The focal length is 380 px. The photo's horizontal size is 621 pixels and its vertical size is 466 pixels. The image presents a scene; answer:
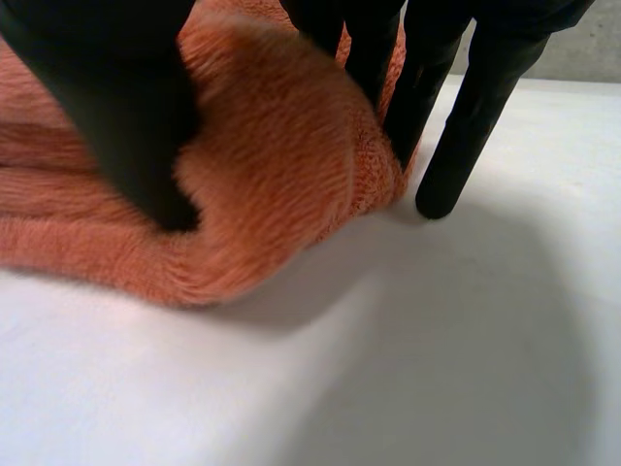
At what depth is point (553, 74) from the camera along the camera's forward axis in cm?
52.5

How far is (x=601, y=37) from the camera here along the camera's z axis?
0.48 m

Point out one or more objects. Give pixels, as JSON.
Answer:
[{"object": "bare table", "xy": [388, 368]}, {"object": "towel", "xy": [281, 165]}]

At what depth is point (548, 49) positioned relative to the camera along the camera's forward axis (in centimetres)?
51.9

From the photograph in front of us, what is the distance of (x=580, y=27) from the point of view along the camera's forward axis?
489 mm
